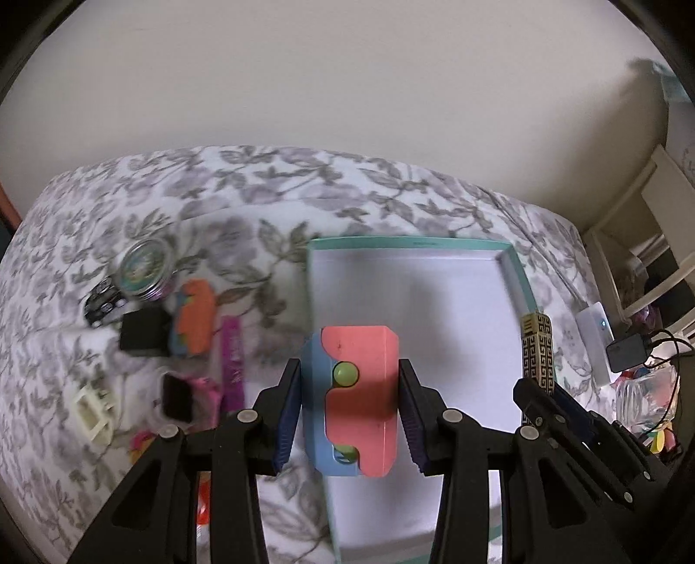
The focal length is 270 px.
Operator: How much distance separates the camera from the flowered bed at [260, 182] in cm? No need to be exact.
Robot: 30cm
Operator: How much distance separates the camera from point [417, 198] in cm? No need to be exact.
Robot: 32cm
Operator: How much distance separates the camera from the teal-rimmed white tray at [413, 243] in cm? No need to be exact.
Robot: 25cm
